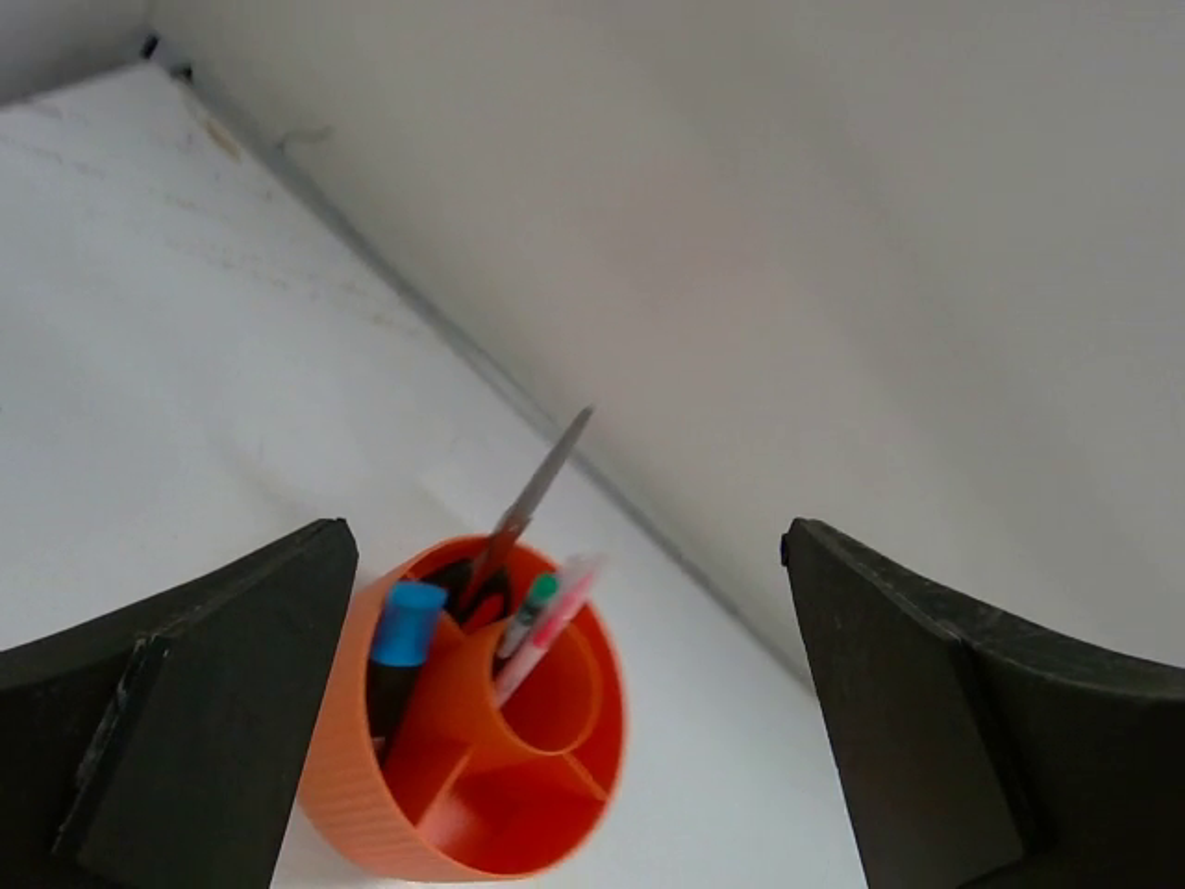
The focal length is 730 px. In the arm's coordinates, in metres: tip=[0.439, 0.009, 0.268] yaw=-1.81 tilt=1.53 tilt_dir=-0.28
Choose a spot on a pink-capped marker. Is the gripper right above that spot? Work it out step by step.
Pink-capped marker: at (582, 569)
Spot straight below the gripper: (158, 756)
Offset right in the picture ≈ 0.095 m
Offset up in the picture ≈ 0.062 m
Picture right, in the arm's axes = (cos(yaw), sin(yaw)) = (cos(-1.81), sin(-1.81)) = (-0.237, -0.972)
Picture up, in the arm's axes = (-sin(yaw), cos(yaw)) = (0.972, -0.237)
Move = offset right × picture right + offset up × picture up = 0.095 × (-0.237, -0.972) + 0.062 × (0.972, -0.237) = (0.038, -0.107) m
Target = tip + move = (0.439, 0.009) + (0.038, -0.107) = (0.477, -0.098) m
Length of the move = √(0.038² + (-0.107)²) = 0.114 m
Lined up (within 0.02 m)? 0.114 ≥ 0.02, so no
